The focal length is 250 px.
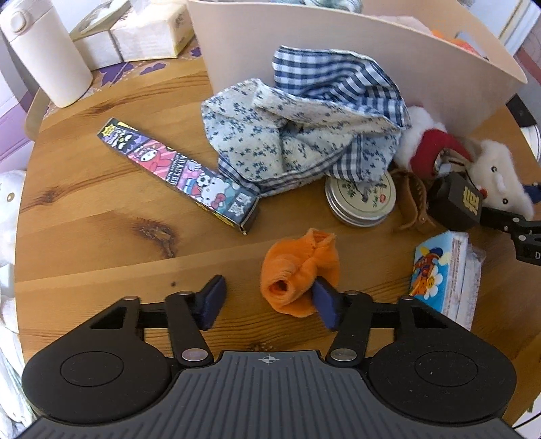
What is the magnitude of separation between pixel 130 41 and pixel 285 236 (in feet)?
1.018

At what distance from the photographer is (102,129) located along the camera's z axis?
7.48 inches

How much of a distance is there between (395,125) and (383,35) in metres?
0.055

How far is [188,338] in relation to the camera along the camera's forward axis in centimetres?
6.9

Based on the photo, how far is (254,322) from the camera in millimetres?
174

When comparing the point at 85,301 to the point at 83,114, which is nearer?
the point at 85,301

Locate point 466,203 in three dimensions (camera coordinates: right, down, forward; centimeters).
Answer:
(16.3, -2.1, 16.3)

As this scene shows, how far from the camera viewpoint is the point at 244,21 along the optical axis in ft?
0.310

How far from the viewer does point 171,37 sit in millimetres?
211

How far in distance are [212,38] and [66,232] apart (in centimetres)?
22.1

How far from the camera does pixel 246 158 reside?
174 mm

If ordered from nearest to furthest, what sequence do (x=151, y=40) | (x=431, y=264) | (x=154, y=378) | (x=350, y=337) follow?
(x=154, y=378), (x=350, y=337), (x=431, y=264), (x=151, y=40)

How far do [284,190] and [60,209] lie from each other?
0.235m

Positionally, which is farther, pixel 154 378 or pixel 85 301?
pixel 85 301

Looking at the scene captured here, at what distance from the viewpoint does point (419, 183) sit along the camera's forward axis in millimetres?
183

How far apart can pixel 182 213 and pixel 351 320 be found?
0.158m

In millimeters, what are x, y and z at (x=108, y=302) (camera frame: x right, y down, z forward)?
(-140, 63, 173)

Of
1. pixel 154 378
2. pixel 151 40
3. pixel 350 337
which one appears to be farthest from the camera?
pixel 151 40

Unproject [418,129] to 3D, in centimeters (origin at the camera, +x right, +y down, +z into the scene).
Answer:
(11.3, -7.6, 15.8)

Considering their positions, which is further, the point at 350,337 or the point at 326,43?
the point at 326,43

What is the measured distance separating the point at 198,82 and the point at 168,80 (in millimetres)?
41

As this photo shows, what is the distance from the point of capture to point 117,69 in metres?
0.247

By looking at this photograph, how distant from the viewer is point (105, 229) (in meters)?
0.189
